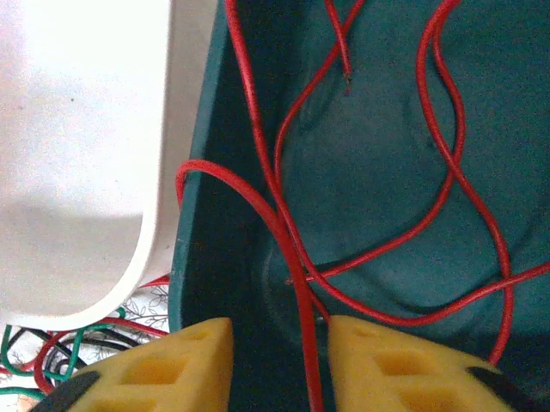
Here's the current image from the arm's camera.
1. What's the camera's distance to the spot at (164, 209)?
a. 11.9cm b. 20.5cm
a
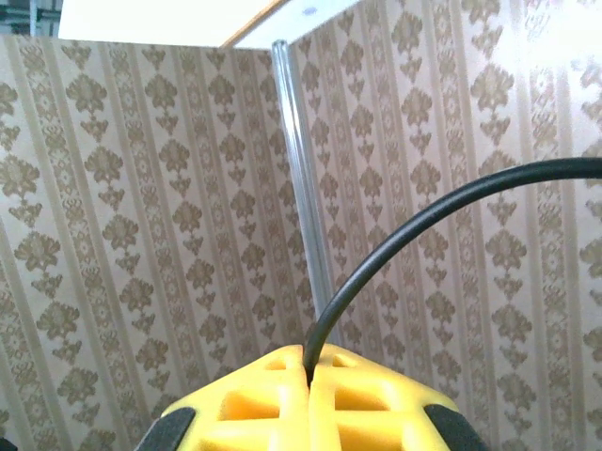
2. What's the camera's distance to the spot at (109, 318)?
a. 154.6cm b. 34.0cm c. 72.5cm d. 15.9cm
c
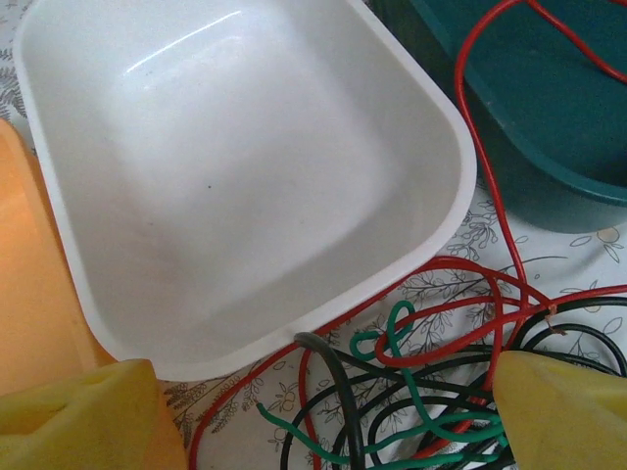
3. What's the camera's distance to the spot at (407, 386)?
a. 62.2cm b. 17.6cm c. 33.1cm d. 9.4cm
b
